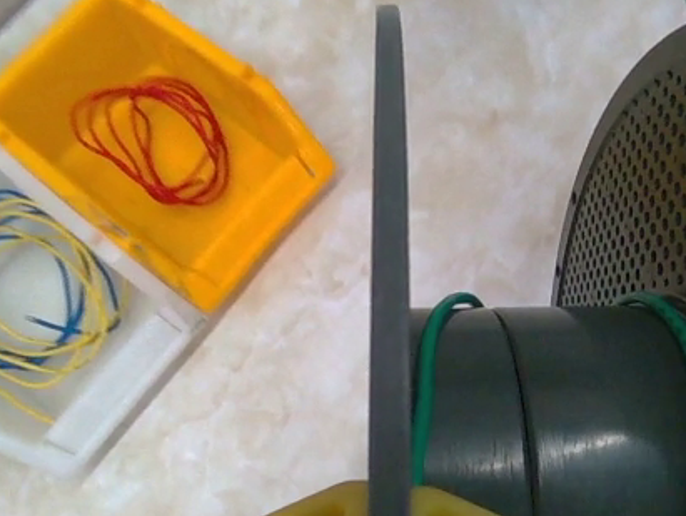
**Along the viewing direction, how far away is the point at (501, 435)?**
The camera is 11.0 centimetres from the point at (501, 435).

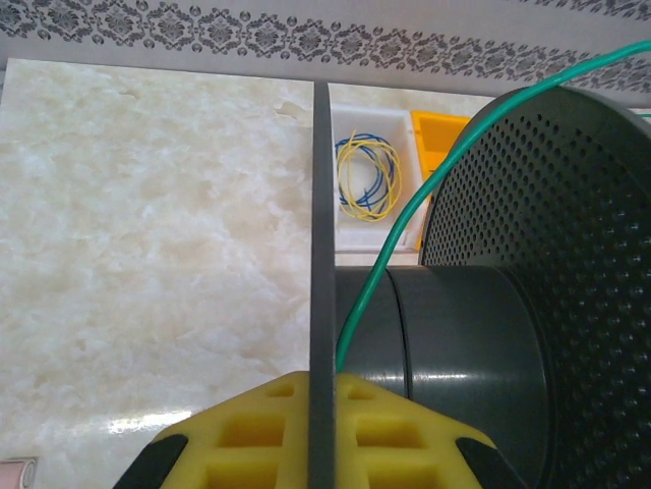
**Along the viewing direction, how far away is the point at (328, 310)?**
The camera is 6.1 centimetres from the point at (328, 310).

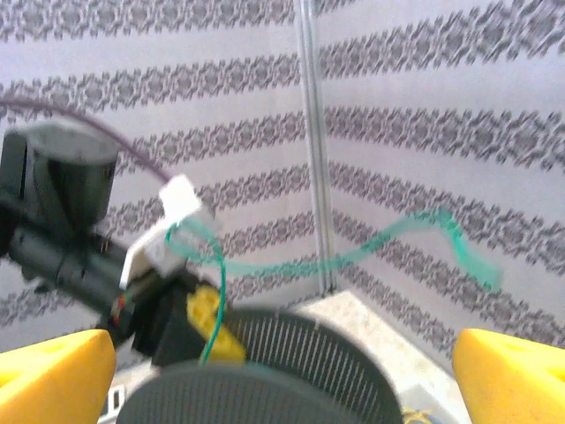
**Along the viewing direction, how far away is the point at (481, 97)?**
The camera is 48.9 centimetres from the point at (481, 97).

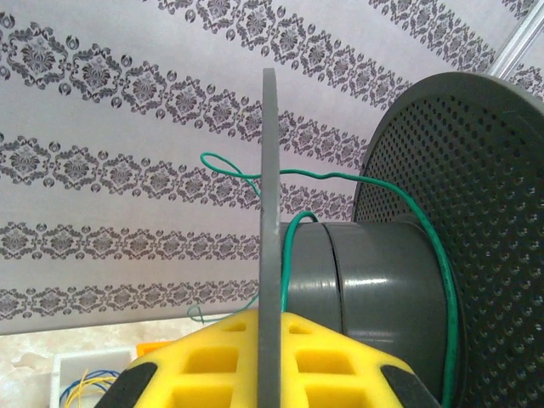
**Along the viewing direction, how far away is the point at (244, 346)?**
The camera is 7.2 centimetres from the point at (244, 346).

